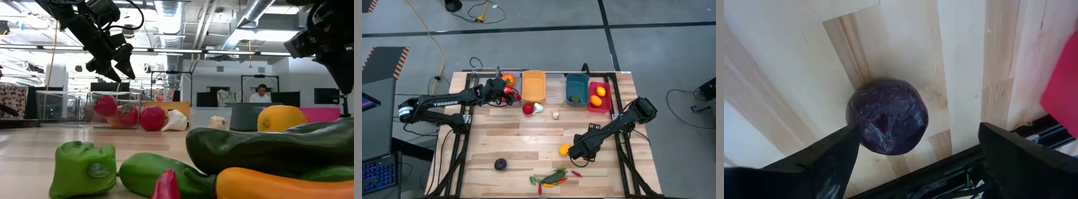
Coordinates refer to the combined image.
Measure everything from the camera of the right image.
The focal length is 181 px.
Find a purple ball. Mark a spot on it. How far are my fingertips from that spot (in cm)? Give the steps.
Where the fingertips would meet: pixel (921, 131), depth ≈ 10.9 cm
Purple ball: pixel (887, 115), depth ≈ 12.6 cm
Forward = object depth - fingertip depth = 12.6 - 10.9 = 1.7 cm
Right of the fingertips ≈ -2.2 cm
Down from the fingertips ≈ -0.8 cm
Distance = √(forward² + right² + down²) = √(1.7² + (-2.2)² + (-0.8)²) = 2.9 cm
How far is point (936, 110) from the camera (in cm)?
20.3
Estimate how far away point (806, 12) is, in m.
0.119
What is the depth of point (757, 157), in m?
0.170
